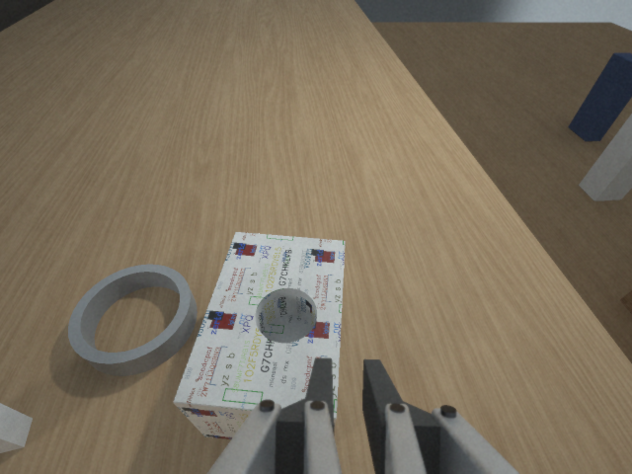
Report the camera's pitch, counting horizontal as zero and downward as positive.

47°

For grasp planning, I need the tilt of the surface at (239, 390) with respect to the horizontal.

0°

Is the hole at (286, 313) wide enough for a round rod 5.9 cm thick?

no

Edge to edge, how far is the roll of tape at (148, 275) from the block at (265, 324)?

3.6 cm

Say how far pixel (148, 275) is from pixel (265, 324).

13.4 cm

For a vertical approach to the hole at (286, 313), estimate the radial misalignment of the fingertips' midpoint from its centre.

6.8 cm

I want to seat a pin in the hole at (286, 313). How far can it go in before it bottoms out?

3.7 cm

